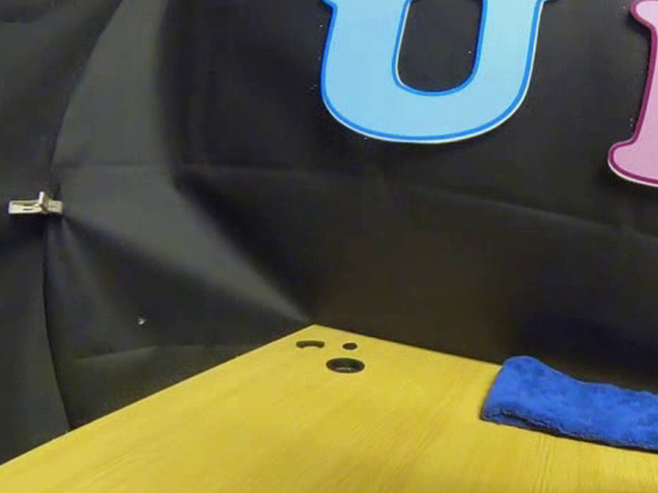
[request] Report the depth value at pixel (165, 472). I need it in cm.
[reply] 33.2cm
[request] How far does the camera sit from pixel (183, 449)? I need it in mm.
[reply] 374mm
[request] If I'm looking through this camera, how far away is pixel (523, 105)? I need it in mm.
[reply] 508mm
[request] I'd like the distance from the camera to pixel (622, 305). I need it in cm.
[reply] 48.8cm
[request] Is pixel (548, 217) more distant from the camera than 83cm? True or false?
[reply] False
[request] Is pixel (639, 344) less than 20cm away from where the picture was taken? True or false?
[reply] False
